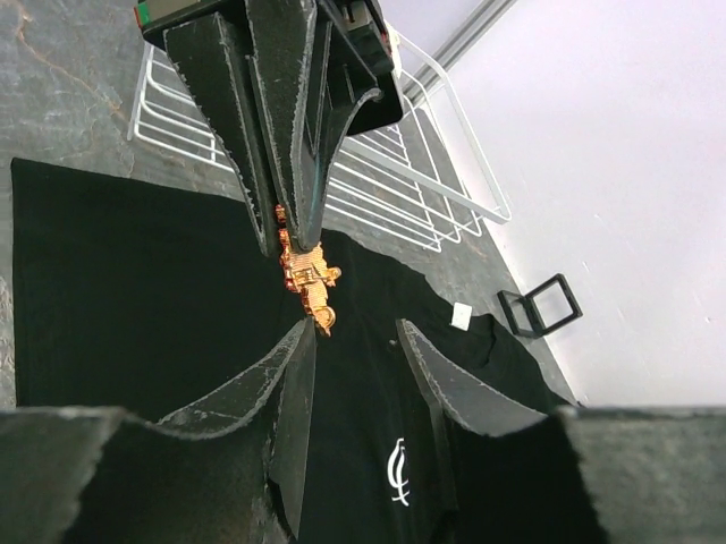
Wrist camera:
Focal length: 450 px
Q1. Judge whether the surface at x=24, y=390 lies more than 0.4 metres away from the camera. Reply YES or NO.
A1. NO

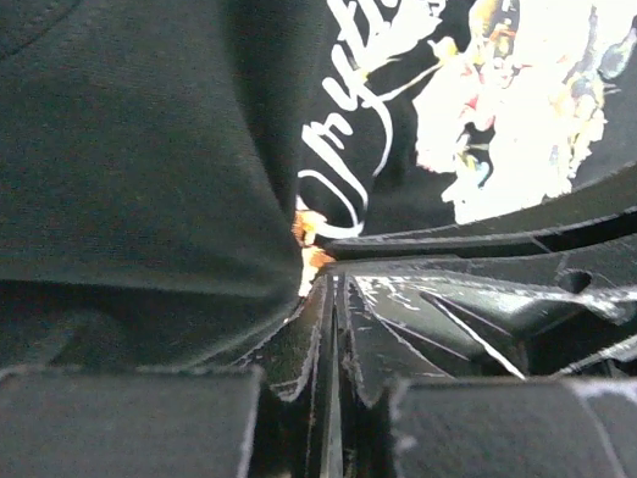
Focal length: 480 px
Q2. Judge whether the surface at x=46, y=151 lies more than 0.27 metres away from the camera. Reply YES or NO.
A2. NO

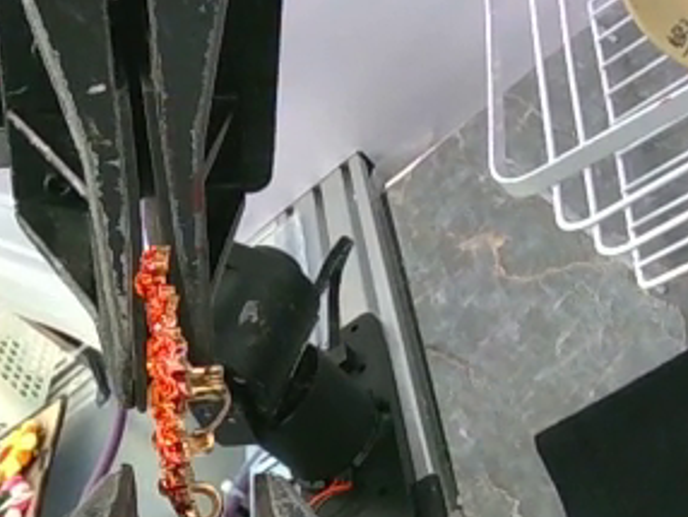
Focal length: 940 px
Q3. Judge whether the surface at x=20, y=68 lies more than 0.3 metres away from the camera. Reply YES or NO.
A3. NO

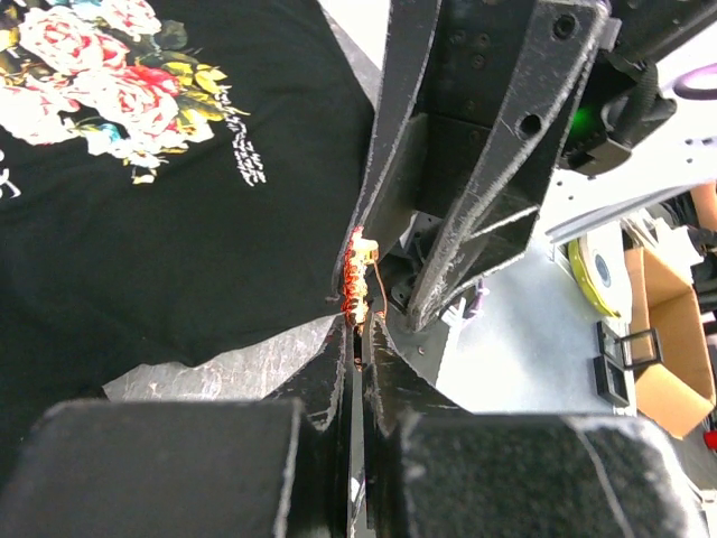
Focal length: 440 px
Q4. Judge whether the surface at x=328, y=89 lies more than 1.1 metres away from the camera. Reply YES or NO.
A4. NO

